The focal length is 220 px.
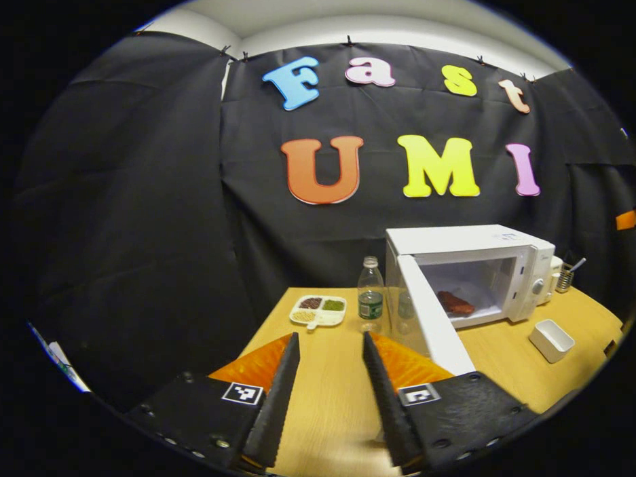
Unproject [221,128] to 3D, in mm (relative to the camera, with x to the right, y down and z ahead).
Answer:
(-412, -514, 731)

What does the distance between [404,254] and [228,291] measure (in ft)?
2.134

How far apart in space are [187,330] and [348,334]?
0.543 metres

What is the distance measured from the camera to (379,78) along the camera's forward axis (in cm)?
65.6

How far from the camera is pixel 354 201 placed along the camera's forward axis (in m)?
0.751

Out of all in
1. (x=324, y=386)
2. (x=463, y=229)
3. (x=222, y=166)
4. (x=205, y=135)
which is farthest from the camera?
(x=222, y=166)

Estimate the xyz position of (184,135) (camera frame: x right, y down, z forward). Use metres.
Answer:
(-0.472, -0.403, 0.569)

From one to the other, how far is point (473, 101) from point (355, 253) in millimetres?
990

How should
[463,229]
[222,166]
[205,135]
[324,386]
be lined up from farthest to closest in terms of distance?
1. [222,166]
2. [205,135]
3. [463,229]
4. [324,386]

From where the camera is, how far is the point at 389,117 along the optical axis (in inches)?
27.37

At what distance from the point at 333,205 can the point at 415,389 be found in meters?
0.725

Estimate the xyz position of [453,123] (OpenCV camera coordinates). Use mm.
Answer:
(558, -563, 661)

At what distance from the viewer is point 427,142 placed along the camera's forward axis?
69.7 centimetres

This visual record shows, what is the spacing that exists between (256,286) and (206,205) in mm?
404

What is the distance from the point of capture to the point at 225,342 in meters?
0.703

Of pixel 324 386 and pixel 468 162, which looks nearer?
pixel 324 386

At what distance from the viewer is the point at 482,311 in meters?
0.388

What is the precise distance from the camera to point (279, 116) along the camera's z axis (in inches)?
28.44

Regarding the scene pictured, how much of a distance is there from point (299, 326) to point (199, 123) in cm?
84.0

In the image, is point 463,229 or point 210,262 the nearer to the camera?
point 463,229

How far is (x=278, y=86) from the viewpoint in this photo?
0.694 meters

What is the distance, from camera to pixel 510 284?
13.25 inches

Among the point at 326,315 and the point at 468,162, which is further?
the point at 468,162
